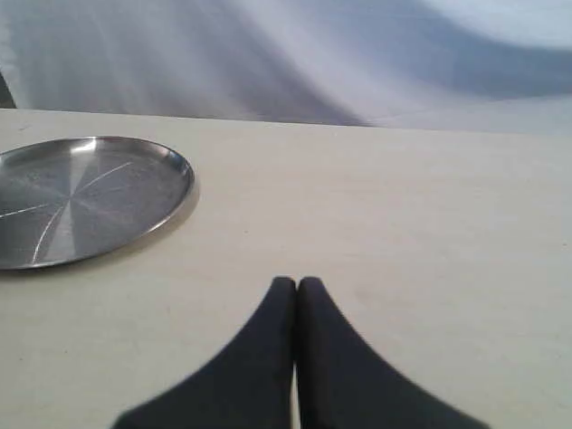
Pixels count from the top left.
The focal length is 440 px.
<question>What's the distance to the surface at [66, 117] from the camera position?</question>
<answer>Approx. 67.4cm.</answer>
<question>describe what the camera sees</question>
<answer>A round silver metal tray sits at the left of a pale, otherwise empty tabletop, with a whitish sheet-like backdrop behind it and dark gripper fingers at the bottom edge.</answer>
<question>How far would I have to move to get from the tray located at [77, 197] to the surface at [66, 117] in a straight line?</question>
<answer>Approx. 25.3cm.</answer>
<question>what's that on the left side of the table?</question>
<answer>It's a round, shiny metal tray.</answer>
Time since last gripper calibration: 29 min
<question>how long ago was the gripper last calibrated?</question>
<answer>It was last calibrated 29 minutes ago.</answer>
<question>How much distance separates the camera from the tray located at [77, 197]?</question>
<answer>Approx. 48.4cm.</answer>
